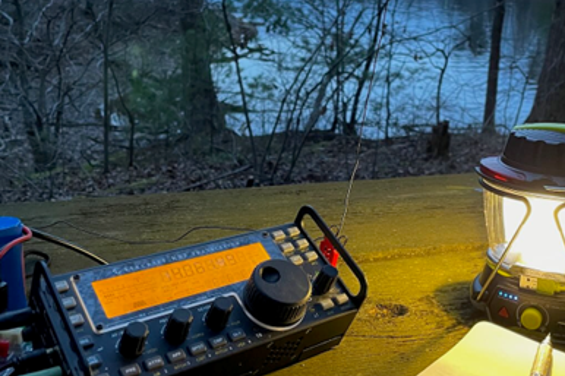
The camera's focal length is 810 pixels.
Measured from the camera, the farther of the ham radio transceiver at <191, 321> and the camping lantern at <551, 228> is the camping lantern.
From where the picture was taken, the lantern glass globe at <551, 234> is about 64.2 cm away.
